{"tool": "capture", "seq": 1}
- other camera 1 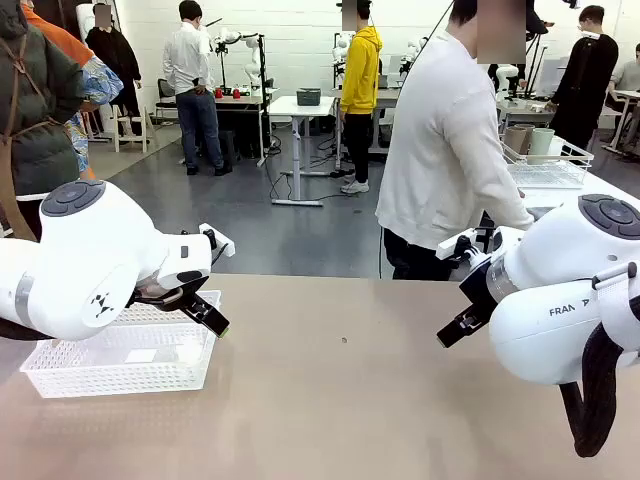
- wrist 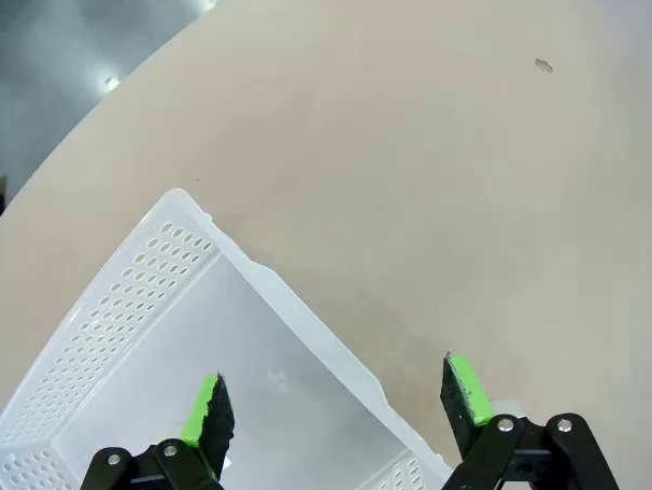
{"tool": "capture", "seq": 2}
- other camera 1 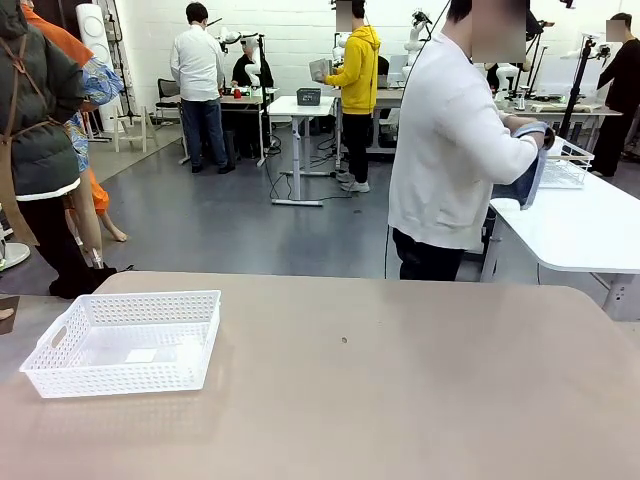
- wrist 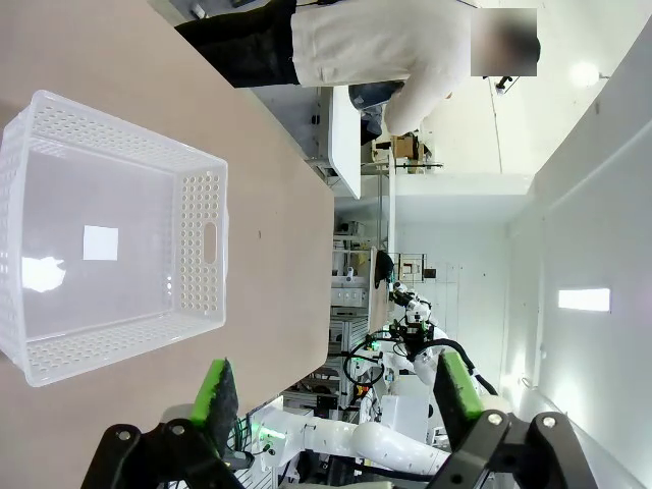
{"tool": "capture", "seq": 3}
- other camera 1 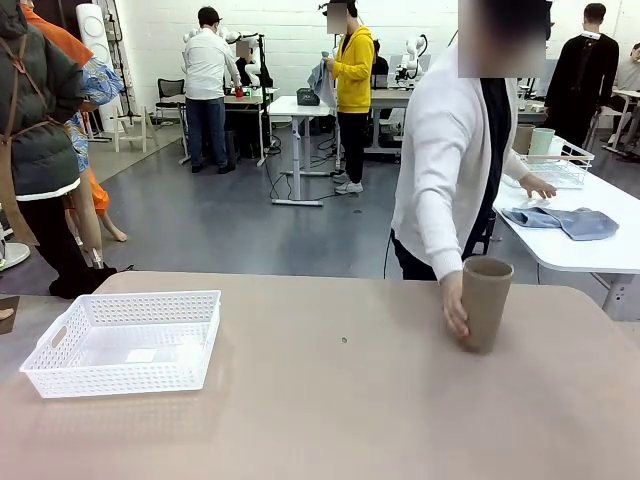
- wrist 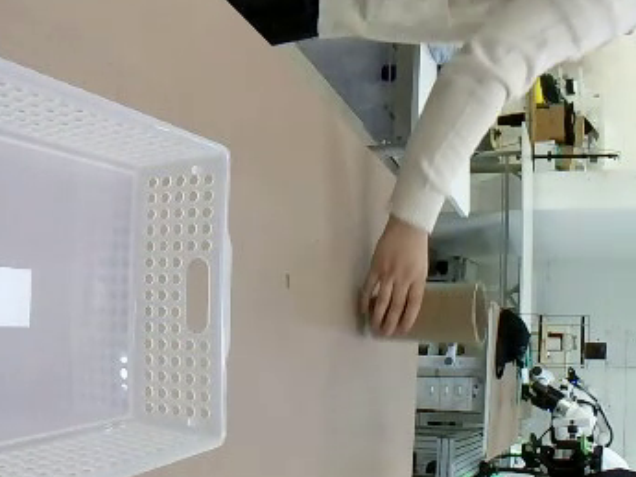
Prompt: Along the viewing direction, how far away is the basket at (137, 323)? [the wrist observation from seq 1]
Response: 9.9 inches.

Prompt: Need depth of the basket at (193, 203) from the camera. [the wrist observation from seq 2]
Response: 18.0 inches.

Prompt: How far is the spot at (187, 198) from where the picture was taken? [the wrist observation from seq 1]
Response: 7.4 inches.

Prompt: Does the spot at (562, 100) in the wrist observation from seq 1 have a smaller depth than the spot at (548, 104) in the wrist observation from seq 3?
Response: Yes.

